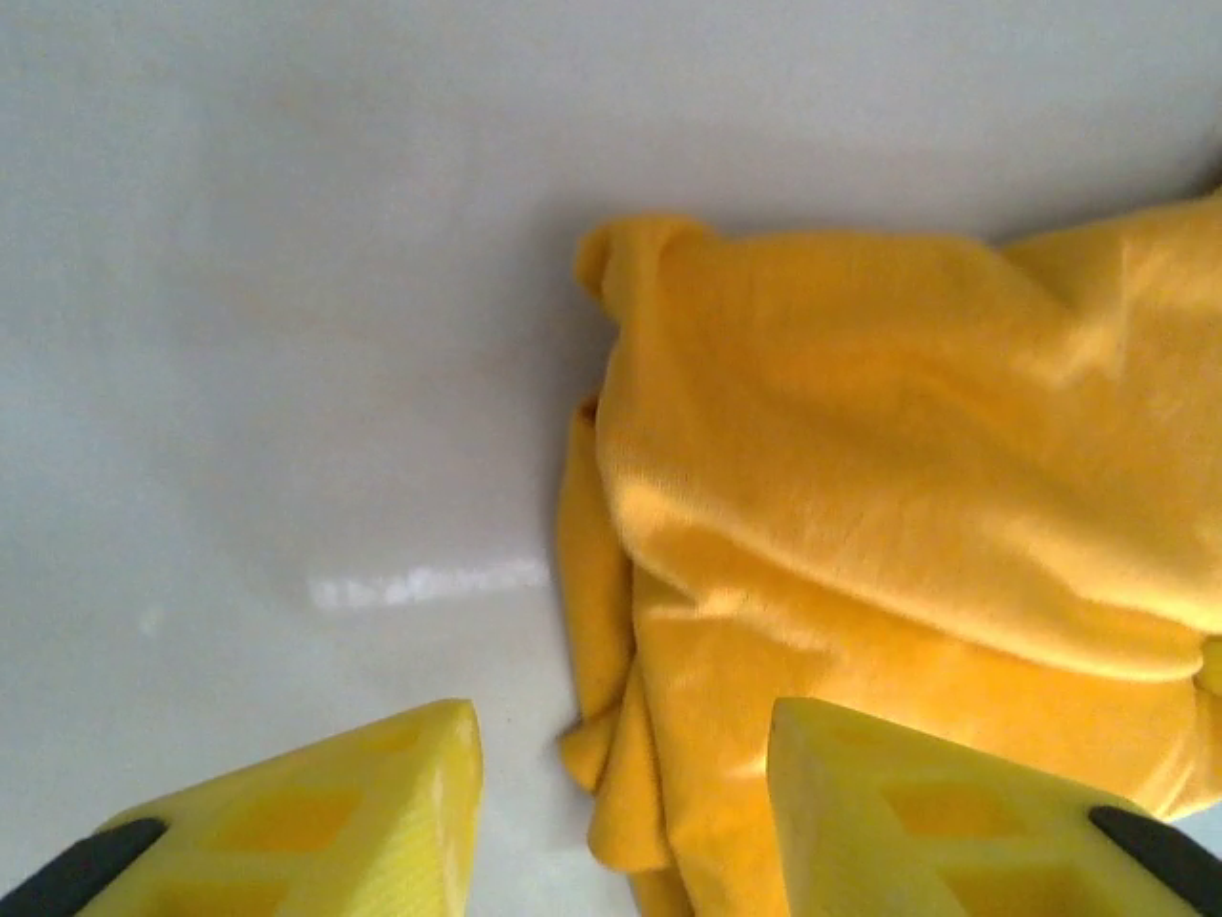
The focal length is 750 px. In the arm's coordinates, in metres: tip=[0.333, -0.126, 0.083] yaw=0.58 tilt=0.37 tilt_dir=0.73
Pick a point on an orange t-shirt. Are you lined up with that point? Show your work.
Orange t-shirt: at (860, 478)
Spot straight below the gripper: (502, 515)
Gap right in the image: about 0.056 m
Gap up in the image: about 0.013 m
Image right, in the arm's axes = (cos(yaw), sin(yaw)) = (cos(0.58), sin(0.58)) = (0.836, 0.548)
Image up, in the arm's axes = (-sin(yaw), cos(yaw)) = (-0.548, 0.836)
Move = gap right * image right + gap up * image up = 0.056 * (0.836, 0.548) + 0.013 * (-0.548, 0.836) = (0.040, 0.042) m
Target = tip + move = (0.333, -0.126) + (0.040, 0.042) = (0.373, -0.084) m
Distance to move = sqrt(0.040^2 + 0.042^2) = 0.058 m
Lined up (within 0.02 m)? 0.058 >= 0.02, so no
